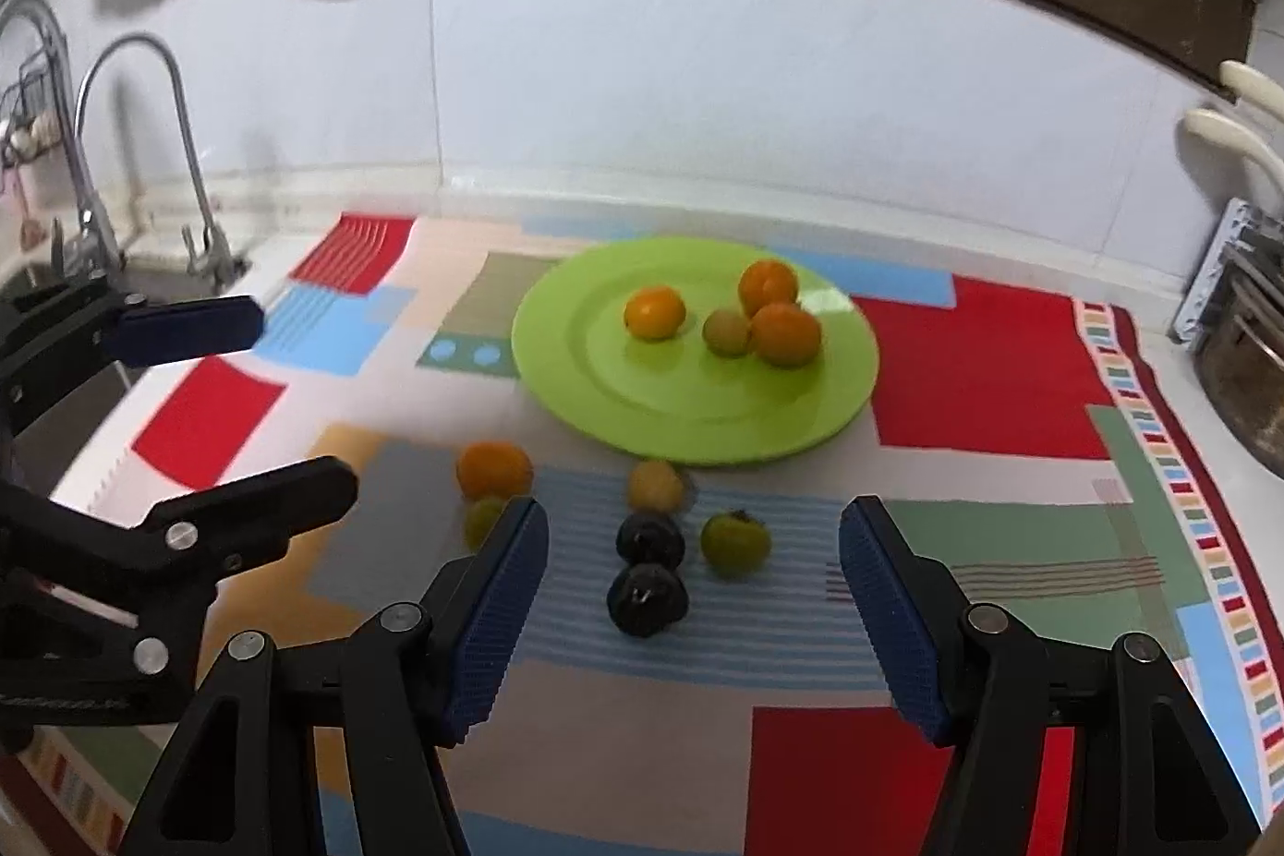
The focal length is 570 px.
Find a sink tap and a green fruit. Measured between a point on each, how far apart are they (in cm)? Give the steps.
Sink tap: pixel (215, 261), depth ≈ 37.5 cm
Green fruit: pixel (733, 540), depth ≈ 22.0 cm
Offset in the image plane ≈ 47.6 cm
Depth offset = 37.5 - 22.0 = 15.5 cm
Total distance = sqrt(offset in the image plane^2 + depth offset^2) = sqrt(47.6^2 + 15.5^2) = 50.1 cm
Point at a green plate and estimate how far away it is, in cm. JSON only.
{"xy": [677, 403], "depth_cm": 30.5}
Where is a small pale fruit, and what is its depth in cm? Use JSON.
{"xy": [729, 331], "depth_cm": 33.1}
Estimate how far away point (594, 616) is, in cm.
20.8
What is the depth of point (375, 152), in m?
0.419
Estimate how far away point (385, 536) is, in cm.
22.3
